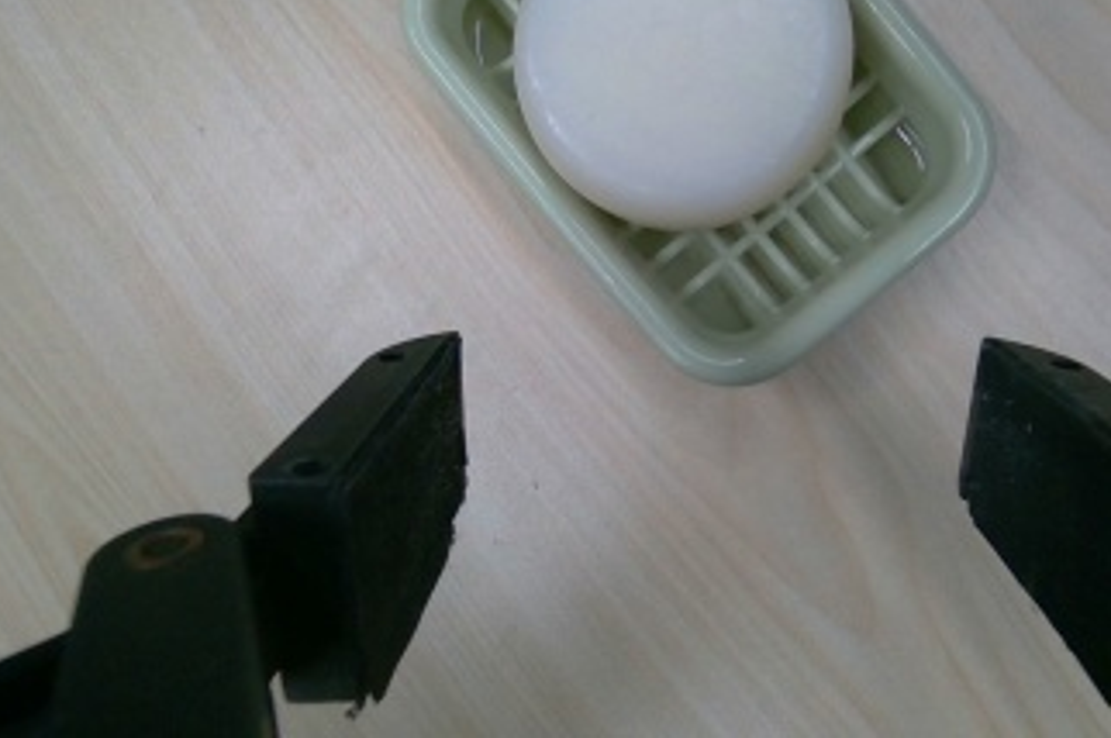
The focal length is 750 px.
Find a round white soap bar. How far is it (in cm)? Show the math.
Pixel: (684, 46)
Edge pixels: (515, 70), (850, 70)
Apparent size = 850 − 515 = 335 px
Actual size ≈ 6.2 cm
Depth = focal length × actual size / apparent size = 750 × 6.2 / 335 = 13.9 cm
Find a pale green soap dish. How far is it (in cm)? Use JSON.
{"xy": [740, 291], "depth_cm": 17.4}
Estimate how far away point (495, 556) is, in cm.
20.0
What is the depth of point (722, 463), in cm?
19.2
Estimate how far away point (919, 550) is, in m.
0.189
